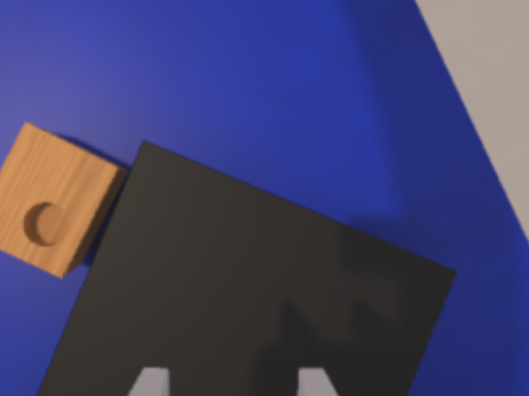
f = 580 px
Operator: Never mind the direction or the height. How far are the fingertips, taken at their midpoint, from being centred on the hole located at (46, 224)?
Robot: 9.2 centimetres
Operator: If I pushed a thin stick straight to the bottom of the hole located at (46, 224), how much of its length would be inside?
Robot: 1.5 centimetres
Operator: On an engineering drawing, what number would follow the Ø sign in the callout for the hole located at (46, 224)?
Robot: 2.5 centimetres
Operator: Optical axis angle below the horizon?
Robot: 82°
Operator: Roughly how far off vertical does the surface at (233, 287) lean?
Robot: 90°
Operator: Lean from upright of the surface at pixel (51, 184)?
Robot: 90°
